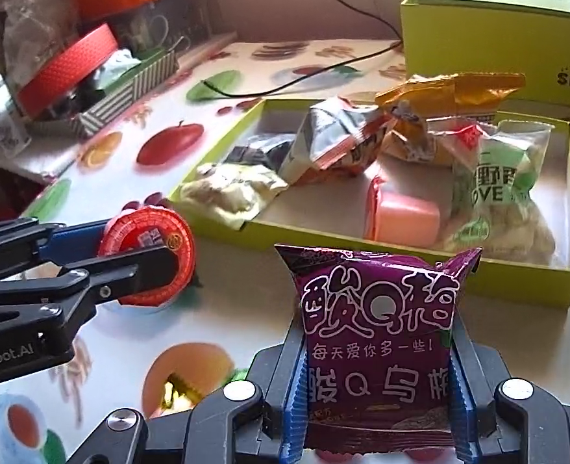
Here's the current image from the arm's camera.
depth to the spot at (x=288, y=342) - 0.10 m.
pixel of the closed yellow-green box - (x=535, y=41)
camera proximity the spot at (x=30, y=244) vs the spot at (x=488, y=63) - The spot at (x=30, y=244).
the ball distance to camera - Not visible.
